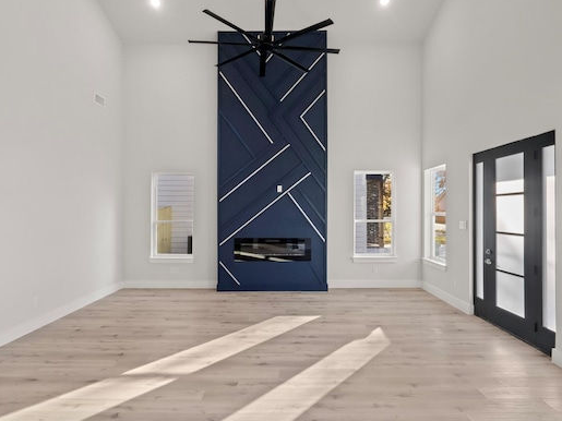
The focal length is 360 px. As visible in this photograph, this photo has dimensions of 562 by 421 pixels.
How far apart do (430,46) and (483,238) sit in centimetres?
349

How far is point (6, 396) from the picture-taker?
2598 mm

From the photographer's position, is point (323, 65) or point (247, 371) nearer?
point (247, 371)

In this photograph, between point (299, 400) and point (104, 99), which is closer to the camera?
point (299, 400)

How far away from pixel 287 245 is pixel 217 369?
3406 mm

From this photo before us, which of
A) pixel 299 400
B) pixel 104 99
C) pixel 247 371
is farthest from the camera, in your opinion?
pixel 104 99

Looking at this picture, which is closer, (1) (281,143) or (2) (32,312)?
(2) (32,312)

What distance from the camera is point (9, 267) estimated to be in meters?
3.73

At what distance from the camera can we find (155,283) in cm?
640

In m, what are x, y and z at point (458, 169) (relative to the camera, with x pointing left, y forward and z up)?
(-2.53, 5.13, 0.58)

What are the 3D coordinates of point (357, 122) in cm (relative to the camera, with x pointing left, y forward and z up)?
(-138, 649, 159)

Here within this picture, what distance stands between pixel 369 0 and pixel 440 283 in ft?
15.3

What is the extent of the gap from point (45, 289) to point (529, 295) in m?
5.45

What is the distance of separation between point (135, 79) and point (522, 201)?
624 cm

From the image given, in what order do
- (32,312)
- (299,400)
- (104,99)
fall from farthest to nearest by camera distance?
(104,99) → (32,312) → (299,400)

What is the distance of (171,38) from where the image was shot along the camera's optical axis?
629cm

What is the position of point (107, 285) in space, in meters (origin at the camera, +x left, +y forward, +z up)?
(2.87, 5.85, -1.23)

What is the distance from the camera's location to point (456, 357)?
340 cm

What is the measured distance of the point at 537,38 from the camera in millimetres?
3535

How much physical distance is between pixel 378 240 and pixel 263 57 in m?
3.86

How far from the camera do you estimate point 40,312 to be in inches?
166

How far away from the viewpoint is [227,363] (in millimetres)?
3204

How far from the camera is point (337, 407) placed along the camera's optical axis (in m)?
2.49
